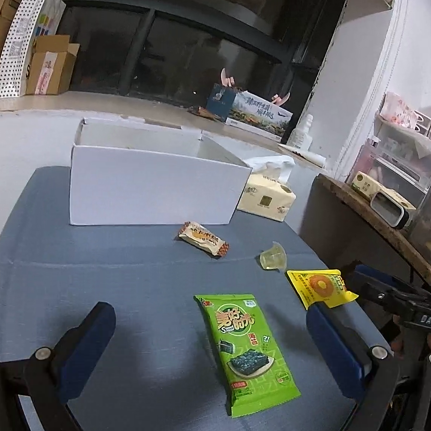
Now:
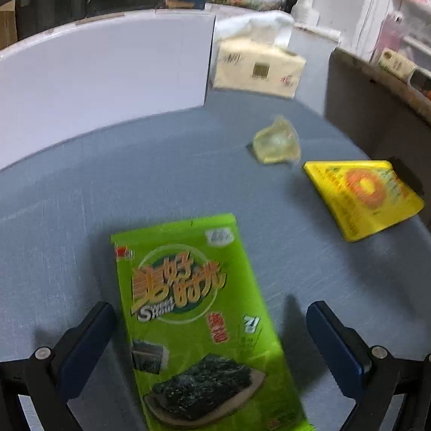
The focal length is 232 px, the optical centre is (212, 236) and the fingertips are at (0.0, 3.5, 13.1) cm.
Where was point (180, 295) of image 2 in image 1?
[236, 325]
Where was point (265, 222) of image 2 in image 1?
[266, 299]
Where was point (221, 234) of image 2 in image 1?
[250, 302]
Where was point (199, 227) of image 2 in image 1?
[240, 298]
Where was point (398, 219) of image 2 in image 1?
[339, 303]
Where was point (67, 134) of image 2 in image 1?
[138, 220]
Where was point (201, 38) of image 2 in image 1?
[237, 182]
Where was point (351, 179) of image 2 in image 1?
[312, 281]
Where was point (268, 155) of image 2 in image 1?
[268, 265]
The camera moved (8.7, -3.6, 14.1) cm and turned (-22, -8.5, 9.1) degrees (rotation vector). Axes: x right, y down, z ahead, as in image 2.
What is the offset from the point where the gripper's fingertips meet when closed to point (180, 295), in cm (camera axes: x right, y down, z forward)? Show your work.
Same point in image 1: (236, 325)
Lens distortion: small
Without the rotation = (236, 325) rotated by (22, 8.5, -9.1) degrees = (276, 226)
Shift in x = 276 - 180 = 96 px
Pixels from centre = 276 - 212 = 64 px
Depth = (focal length * move right - pixels from centre * move ahead) / shift = (232 * 8.7 - 64 * 14.1) / 96 = (2018.4 - 902.4) / 96 = 1116 / 96 = 11.6 cm
Right of the camera: about -1.7 cm
Down from the camera: about 3.1 cm
Offset = (right, down, depth) - fingertips = (-1.7, 3.1, 11.6) - (0.0, 3.5, 13.1) = (-1.7, -0.4, -1.5) cm
Would the fingertips close on that exact spot? yes
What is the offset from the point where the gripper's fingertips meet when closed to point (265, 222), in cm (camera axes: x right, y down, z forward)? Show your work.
Same point in image 1: (266, 299)
Lens distortion: too large to triangulate
Depth: about 16.4 cm
Right of the camera = (x - centre x) * depth / focal length = (265 - 212) * 16.4 / 232 = 3.7 cm
Down from the camera = (y - centre y) * depth / focal length = (222 - 236) * 16.4 / 232 = -1.0 cm
Offset = (right, down, depth) - fingertips = (3.7, -1.0, 16.4) - (0.0, 3.5, 13.1) = (3.7, -4.5, 3.3) cm
Would the fingertips close on that exact spot? no
